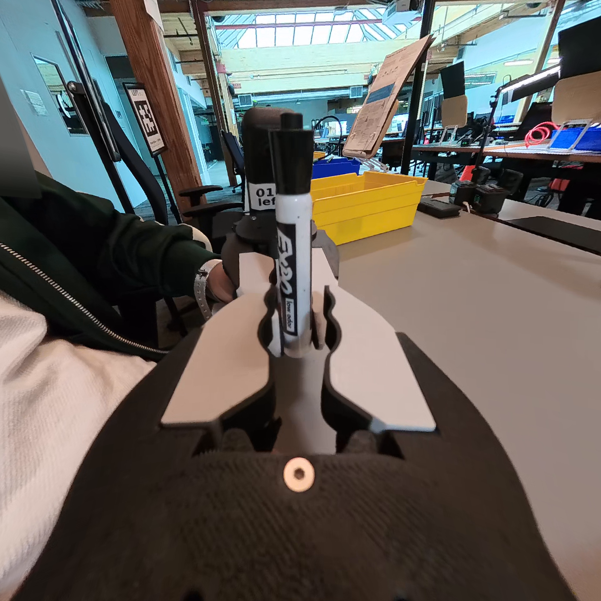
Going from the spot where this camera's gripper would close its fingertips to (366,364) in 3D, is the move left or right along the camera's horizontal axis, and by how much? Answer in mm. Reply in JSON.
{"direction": "right", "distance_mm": 21}

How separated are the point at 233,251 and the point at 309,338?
0.099 metres

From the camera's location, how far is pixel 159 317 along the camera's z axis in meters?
1.585

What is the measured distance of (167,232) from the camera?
1.167ft

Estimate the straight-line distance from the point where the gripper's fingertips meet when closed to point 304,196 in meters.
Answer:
0.053

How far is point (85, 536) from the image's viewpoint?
4.5cm

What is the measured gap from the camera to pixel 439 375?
0.255ft

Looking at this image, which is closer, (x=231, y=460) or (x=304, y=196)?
(x=231, y=460)

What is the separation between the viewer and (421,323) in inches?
12.10

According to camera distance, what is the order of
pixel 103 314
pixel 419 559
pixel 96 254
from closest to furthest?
pixel 419 559, pixel 103 314, pixel 96 254

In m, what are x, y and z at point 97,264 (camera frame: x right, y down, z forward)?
(-0.275, -0.049, 0.340)

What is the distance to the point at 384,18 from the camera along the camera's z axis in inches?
184.89

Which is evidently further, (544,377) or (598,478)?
(544,377)

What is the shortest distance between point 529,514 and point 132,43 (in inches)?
82.35

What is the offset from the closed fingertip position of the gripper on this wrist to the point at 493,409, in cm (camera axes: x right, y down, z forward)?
(16.1, 9.8, 6.4)

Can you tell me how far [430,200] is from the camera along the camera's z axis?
2.290 ft

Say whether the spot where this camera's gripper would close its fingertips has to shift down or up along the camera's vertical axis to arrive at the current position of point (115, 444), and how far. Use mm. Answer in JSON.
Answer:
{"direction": "down", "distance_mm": 40}

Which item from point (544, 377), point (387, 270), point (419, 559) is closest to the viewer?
point (419, 559)

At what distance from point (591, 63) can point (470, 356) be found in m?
2.079

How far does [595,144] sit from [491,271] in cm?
191.4

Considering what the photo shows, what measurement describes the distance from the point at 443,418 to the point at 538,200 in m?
2.230

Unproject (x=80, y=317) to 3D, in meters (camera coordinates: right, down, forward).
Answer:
(-0.220, 0.017, 0.252)

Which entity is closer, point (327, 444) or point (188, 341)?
point (188, 341)

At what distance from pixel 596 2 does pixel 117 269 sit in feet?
29.715

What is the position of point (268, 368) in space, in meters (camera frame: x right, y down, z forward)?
(-0.010, 0.021, 0.079)

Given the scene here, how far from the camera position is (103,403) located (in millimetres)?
202

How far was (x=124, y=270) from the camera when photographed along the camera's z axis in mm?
351
